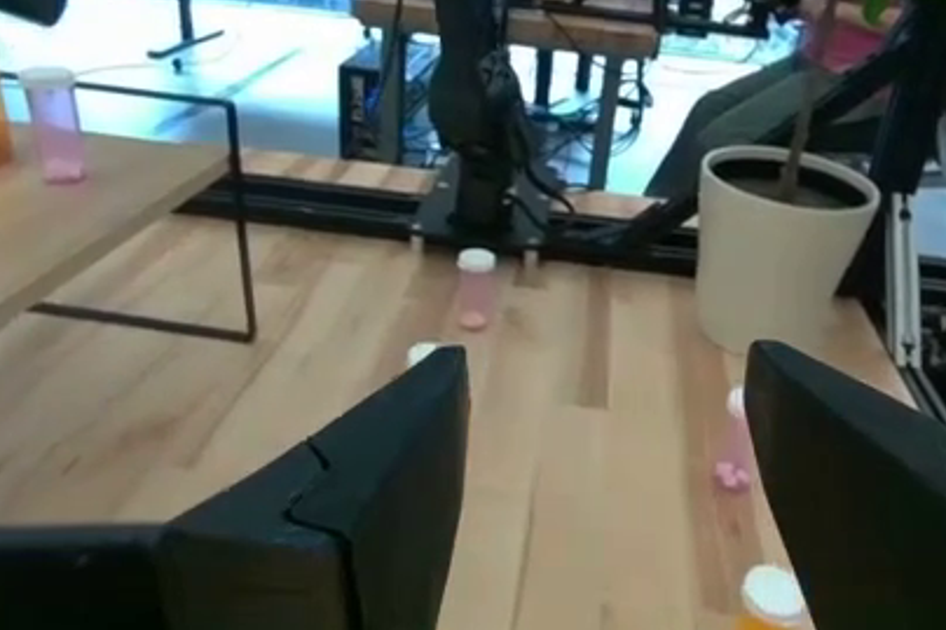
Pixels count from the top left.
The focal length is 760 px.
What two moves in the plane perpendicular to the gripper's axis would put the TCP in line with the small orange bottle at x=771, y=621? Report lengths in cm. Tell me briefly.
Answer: You'd move 8.9cm to the right and 20.4cm down.
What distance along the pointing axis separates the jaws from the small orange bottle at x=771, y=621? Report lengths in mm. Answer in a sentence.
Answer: The approach-axis offset between the TCP and the small orange bottle at x=771, y=621 is 150mm.
